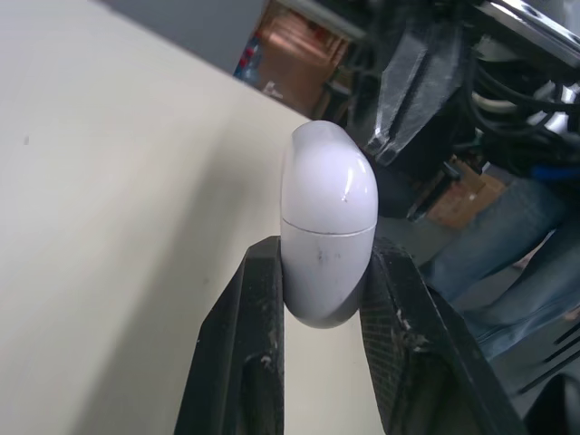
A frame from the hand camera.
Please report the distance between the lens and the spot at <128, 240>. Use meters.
Roughly 0.186 meters.
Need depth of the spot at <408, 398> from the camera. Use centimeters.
6.2 centimeters from the camera.
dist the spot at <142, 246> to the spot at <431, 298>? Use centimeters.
approx 16.2 centimeters
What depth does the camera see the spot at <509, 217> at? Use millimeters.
960 millimeters.
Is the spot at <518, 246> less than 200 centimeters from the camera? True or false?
True
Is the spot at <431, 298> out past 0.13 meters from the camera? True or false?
False
